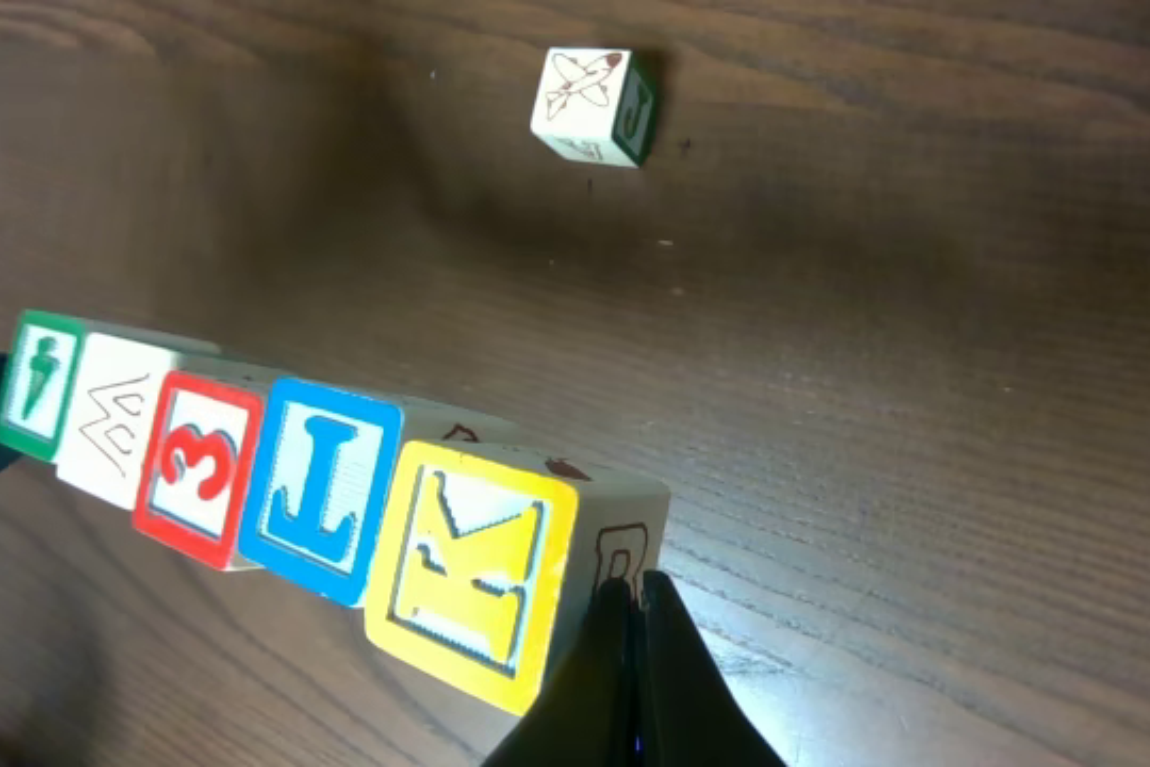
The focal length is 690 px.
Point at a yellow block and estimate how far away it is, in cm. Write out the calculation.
Position in the image: (473, 544)
Opposite edges: (443, 677), (496, 462)
Size in the image = sqrt((496 - 443)^2 + (677 - 462)^2) = 221 px
Physical size: about 2.8 cm
Distance from the camera = focal length * physical size / size in the image = 690 * 2.8 / 221 = 8.7 cm
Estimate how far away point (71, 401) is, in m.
0.140
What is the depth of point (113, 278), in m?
0.336
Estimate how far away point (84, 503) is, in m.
0.337
